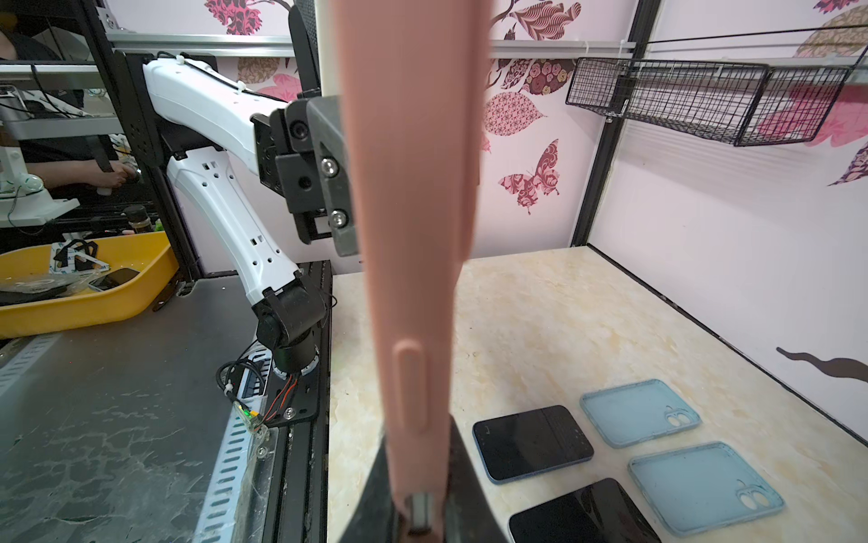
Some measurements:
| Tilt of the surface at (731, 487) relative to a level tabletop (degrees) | 4 deg |
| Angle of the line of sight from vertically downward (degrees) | 58 deg |
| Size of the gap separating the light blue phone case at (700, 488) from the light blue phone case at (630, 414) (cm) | 2 cm |
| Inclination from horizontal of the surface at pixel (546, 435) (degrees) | 4 deg |
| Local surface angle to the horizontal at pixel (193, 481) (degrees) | 0 deg |
